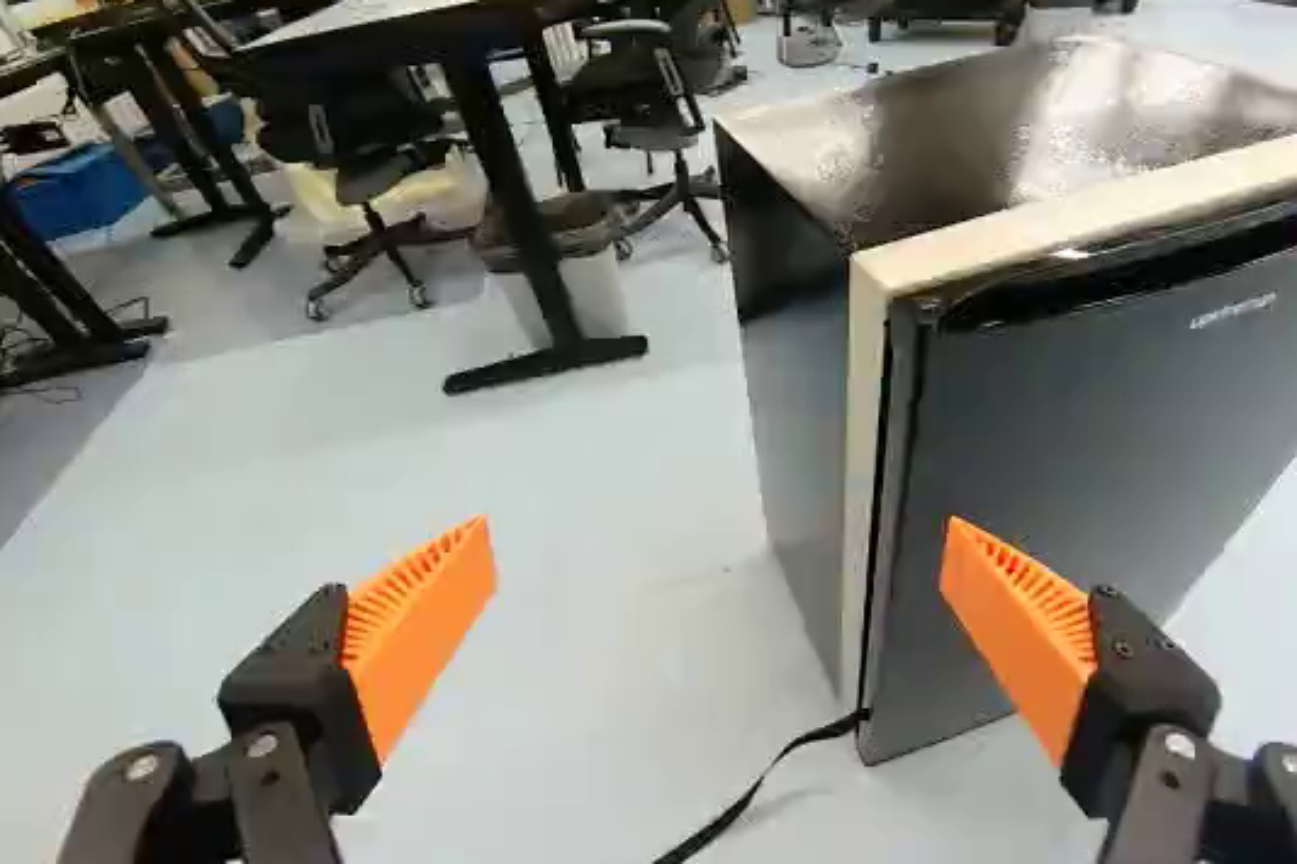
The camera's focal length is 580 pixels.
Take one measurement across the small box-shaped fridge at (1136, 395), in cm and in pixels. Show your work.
True size: about 68.5 cm
Opposite edges: (1056, 43), (1182, 596)
Size in pixels = sqrt((1182 - 1056)^2 + (596 - 43)^2) = 567 px
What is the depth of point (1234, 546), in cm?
101.9
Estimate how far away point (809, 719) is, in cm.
89.6
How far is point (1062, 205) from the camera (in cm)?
38.8
